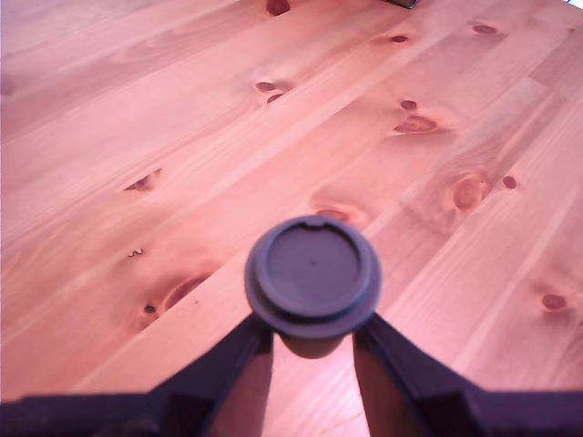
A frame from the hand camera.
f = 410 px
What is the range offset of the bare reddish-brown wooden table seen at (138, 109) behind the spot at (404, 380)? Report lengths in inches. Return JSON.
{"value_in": 9.8}

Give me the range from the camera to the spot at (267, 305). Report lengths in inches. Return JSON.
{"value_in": 3.5}

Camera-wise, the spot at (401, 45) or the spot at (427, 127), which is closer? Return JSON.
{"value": "spot at (427, 127)"}

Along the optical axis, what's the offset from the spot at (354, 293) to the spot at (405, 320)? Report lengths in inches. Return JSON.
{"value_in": 6.2}

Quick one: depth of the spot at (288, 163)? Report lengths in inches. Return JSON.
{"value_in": 12.2}

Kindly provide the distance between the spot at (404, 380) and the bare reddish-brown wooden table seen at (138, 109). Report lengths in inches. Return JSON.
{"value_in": 12.3}

